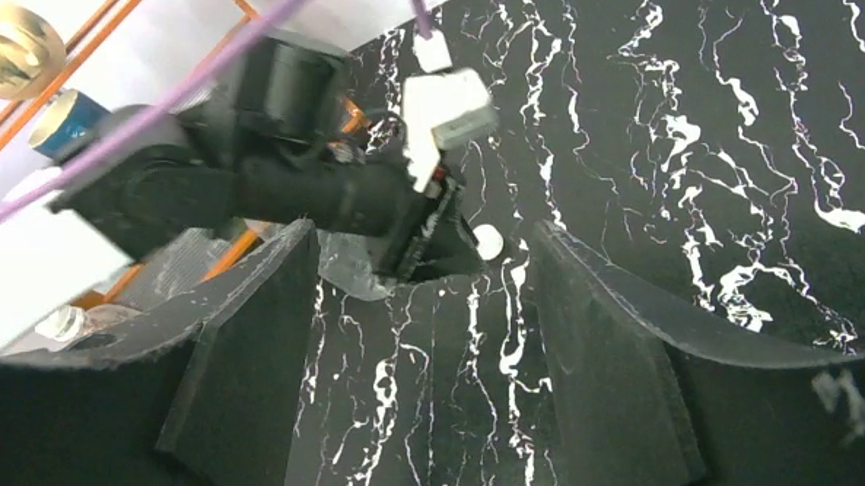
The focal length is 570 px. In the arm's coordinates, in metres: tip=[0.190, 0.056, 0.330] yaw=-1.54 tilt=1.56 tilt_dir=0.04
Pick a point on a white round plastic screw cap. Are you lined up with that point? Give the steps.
White round plastic screw cap: at (489, 241)
Going straight down, the gripper lands at: (717, 462)
Error right in the image ≈ -0.139 m
Error up in the image ≈ 0.201 m
Image right, in the arm's axes = (cos(yaw), sin(yaw)) = (cos(-1.54), sin(-1.54)) = (0.031, -1.000)
Image up, in the arm's axes = (-sin(yaw), cos(yaw)) = (1.000, 0.031)
Move = error right × image right + error up × image up = -0.139 × (0.031, -1.000) + 0.201 × (1.000, 0.031) = (0.197, 0.145) m
Target = tip + move = (0.190, 0.056) + (0.197, 0.145) = (0.387, 0.201) m
Distance to move = √(0.197² + 0.145²) = 0.245 m
Lined up (within 0.02 m)? 0.245 ≥ 0.02, so no
